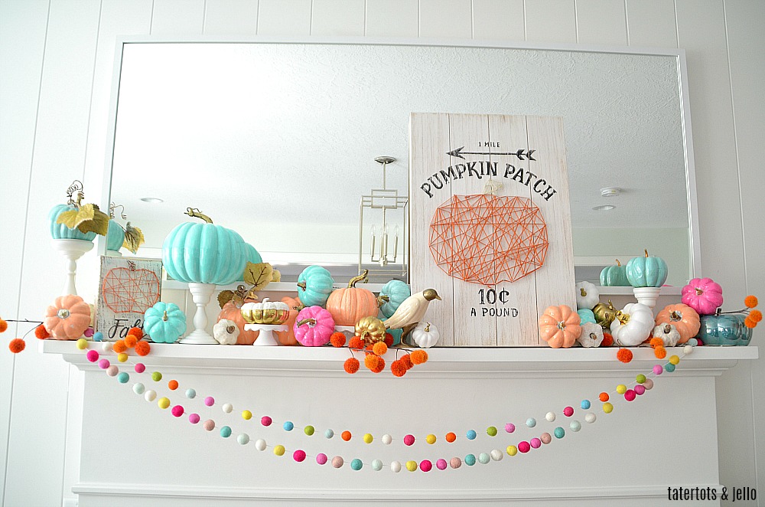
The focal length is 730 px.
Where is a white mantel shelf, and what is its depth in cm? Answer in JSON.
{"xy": [436, 361], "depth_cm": 188.3}
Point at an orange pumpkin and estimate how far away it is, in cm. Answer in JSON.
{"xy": [352, 302], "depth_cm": 183.0}
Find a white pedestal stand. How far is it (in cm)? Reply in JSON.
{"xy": [200, 315], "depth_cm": 188.1}
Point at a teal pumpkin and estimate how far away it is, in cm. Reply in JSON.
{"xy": [203, 254], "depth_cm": 181.4}
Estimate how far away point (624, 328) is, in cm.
186.7
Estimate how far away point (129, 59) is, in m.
2.11
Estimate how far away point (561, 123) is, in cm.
204.7
